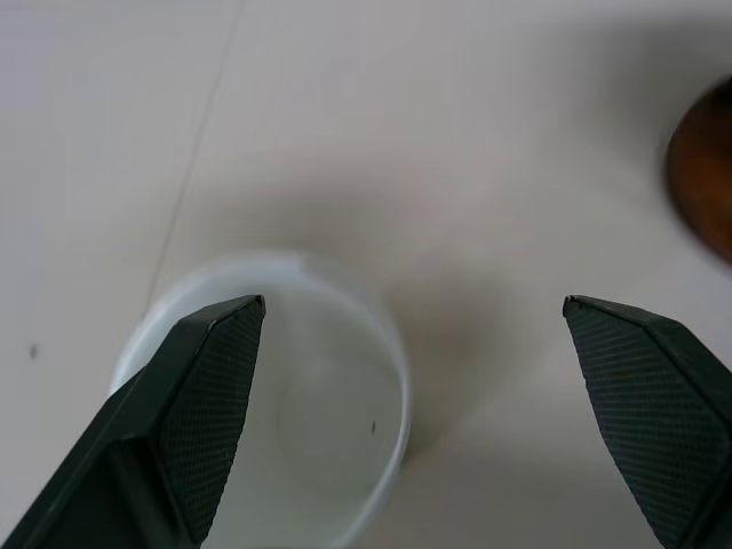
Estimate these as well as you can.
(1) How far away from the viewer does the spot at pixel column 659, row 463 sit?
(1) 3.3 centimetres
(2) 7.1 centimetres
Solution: 2
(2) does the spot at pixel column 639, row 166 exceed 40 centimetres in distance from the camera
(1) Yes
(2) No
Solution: 2
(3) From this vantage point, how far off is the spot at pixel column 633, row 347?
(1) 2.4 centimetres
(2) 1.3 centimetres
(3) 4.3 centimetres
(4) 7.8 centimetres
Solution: 4
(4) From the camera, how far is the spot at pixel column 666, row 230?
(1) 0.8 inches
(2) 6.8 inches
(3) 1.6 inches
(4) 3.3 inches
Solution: 2
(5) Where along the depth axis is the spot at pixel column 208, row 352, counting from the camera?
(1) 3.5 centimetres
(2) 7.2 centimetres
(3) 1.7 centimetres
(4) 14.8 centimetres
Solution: 2
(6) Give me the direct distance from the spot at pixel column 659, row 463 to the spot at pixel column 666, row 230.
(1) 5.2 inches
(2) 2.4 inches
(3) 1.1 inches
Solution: 1
